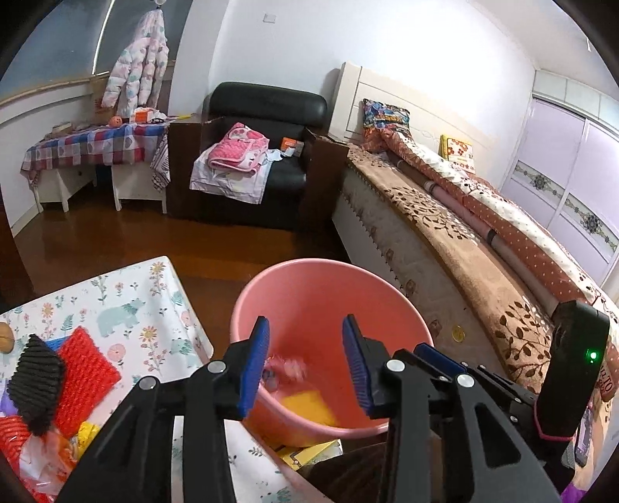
From the camera, how far is the table seen at (128, 306)?
A: 8.7 inches
B: 4.0 inches
A: 8.7 inches
The black armchair seen at (267, 128) is how far from the camera?
A: 53.2 inches
B: 76.2 inches
A: 53.2 inches
What's the z-distance of the spot at pixel (248, 323) from the camera?
A: 5.5 inches
B: 3.2 inches
C: 1.8 inches
D: 9.6 inches
D: 9.6 inches
distance from the table seen at (128, 306) to the black armchair seen at (267, 128)?
A: 99.1 inches
B: 57.3 inches
B: 57.3 inches
The pink bucket seen at (271, 286) and the bed seen at (445, 240): which is further from the camera?
A: the bed
B: the pink bucket
A: the bed
What's the distance to the spot at pixel (402, 153) from the camera position?
A: 44.2 inches
B: 85.3 inches
C: 164.6 inches
A: 44.2 inches
Depth to the spot at pixel (294, 198), please.
A: 354.3 inches
B: 93.3 inches
C: 181.8 inches
D: 47.9 inches
D: 47.9 inches
